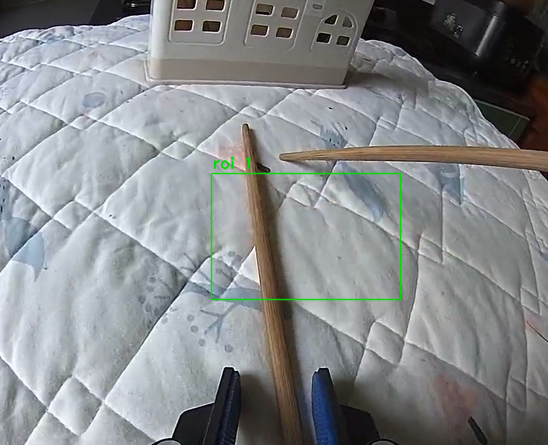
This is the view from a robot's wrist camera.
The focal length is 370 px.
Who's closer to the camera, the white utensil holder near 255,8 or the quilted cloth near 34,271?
The quilted cloth is the nearer one.
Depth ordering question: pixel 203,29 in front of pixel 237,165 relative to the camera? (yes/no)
No
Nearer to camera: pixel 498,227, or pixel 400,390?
It looks like pixel 400,390 is nearer.
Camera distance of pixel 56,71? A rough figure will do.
The depth is 29 cm.
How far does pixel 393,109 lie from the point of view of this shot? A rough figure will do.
Maybe 35 cm.
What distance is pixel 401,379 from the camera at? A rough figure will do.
Depth: 14 cm.
